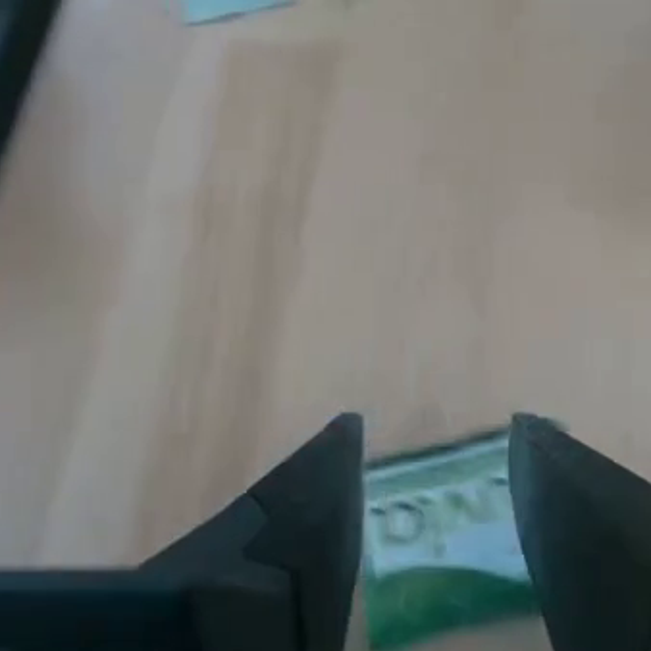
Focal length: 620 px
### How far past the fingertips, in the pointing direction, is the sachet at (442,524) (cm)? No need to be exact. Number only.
1

